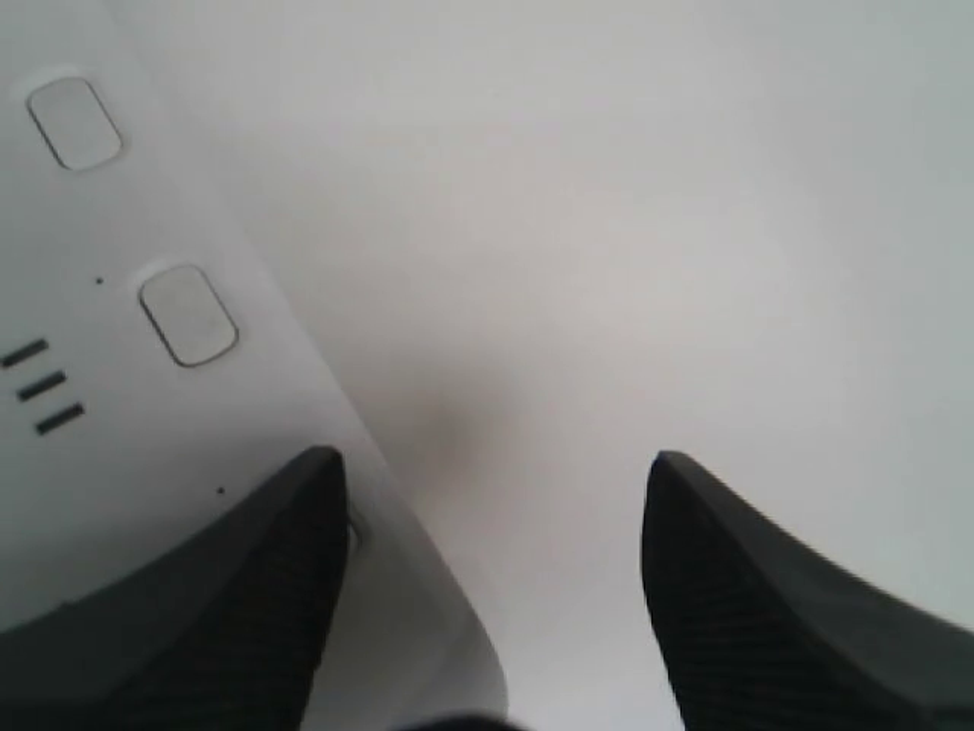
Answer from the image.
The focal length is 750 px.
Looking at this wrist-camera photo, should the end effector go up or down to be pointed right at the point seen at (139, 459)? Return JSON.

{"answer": "up"}

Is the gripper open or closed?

It is open.

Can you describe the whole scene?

A white, rounded-corner device with button-like rounded squares, small dark dots and three short dark bars runs along the left side of the view. It rests on a plain, pale surface that fills the rest of the picture. Two dark gripper fingers reach in from the bottom, with the left one overlapping the device.

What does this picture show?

A white device with rounded-square buttons and short dark bars lies on a pale surface, with two dark gripper fingers in the foreground.

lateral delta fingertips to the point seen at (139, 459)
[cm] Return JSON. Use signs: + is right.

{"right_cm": -6}

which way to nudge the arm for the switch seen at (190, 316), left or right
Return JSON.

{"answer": "left"}

